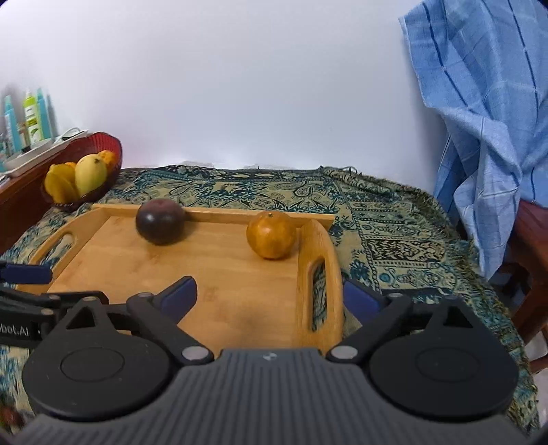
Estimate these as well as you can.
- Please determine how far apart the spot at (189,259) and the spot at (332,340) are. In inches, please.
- Looks like 7.2 inches.
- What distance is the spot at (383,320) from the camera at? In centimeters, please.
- 7.2 centimeters.
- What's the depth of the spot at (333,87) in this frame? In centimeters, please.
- Looks like 50.4 centimeters.
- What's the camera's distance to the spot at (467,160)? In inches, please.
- Close to 17.6 inches.
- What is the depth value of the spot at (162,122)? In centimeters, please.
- 58.3 centimeters from the camera.
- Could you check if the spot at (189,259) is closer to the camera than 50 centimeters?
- yes
